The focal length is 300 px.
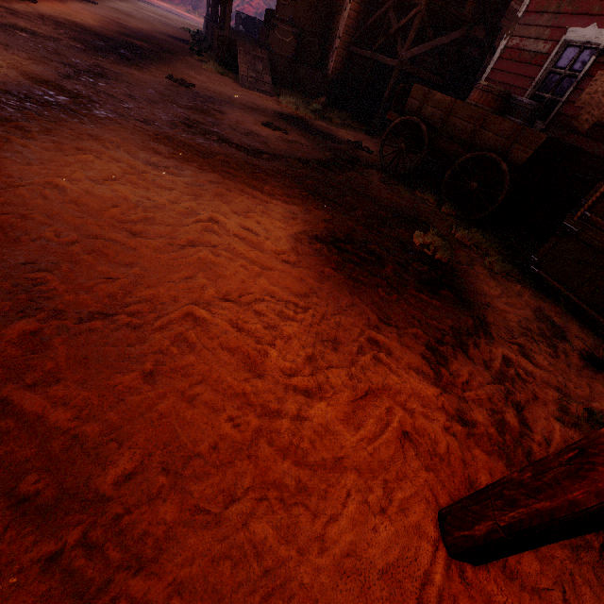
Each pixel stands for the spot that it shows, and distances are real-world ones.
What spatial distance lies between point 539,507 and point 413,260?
3060 millimetres

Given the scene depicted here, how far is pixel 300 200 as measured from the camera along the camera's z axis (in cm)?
412

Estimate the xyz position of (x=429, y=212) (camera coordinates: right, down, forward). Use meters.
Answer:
(2.32, -1.61, 5.47)

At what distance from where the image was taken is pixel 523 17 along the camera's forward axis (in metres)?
6.89

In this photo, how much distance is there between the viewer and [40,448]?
129 cm

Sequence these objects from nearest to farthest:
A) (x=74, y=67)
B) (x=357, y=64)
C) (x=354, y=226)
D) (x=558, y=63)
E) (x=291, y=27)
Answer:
1. (x=354, y=226)
2. (x=74, y=67)
3. (x=558, y=63)
4. (x=291, y=27)
5. (x=357, y=64)

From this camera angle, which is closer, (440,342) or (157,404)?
(157,404)

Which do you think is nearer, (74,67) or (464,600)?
(464,600)

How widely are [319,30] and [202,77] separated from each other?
18.7 feet

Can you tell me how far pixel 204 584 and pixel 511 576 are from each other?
4.73 ft

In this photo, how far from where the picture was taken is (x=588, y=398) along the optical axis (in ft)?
8.97

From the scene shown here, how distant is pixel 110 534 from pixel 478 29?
17.7 m

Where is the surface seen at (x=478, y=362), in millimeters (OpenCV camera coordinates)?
(1551, 533, 2646)

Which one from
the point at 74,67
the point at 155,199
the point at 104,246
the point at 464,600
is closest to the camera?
the point at 464,600

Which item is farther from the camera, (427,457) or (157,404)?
(427,457)

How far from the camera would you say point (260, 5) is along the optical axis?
40.9m

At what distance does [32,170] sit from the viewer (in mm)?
2764

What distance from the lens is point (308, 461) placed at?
158 cm

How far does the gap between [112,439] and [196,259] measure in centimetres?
151

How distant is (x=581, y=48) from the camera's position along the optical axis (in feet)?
19.4

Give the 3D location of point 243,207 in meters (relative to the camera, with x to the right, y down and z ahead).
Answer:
(-0.68, -1.09, 3.47)

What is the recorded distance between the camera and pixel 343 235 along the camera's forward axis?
3.69 metres

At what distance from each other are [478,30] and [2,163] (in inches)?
648
